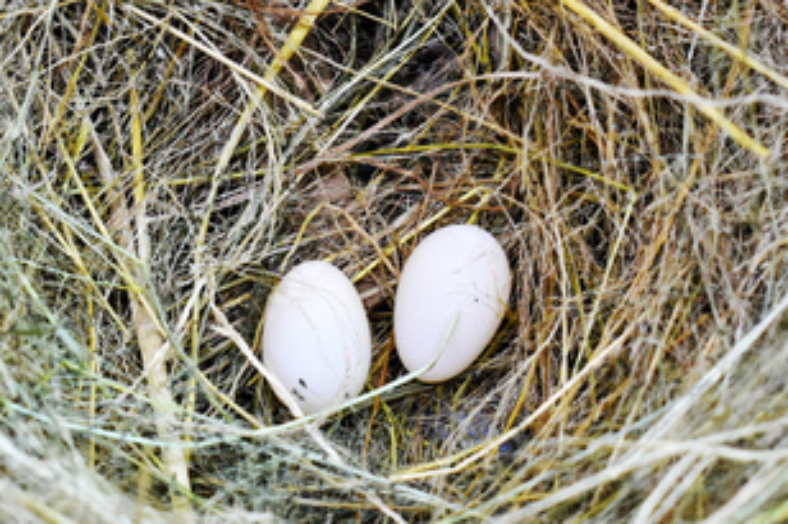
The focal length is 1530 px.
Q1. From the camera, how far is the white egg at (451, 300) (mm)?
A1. Close to 237 mm.

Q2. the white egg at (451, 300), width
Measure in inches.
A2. Maybe 0.7 in.

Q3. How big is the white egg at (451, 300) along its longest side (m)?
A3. 0.025 m or so.

